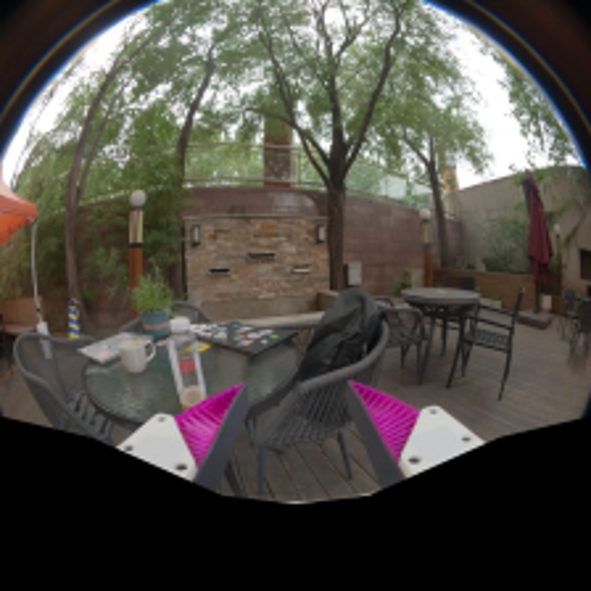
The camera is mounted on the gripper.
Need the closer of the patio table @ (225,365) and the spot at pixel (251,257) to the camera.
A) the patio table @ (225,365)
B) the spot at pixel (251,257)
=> A
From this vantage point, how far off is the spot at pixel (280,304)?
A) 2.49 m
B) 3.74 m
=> B
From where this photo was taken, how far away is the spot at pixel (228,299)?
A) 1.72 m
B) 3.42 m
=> B
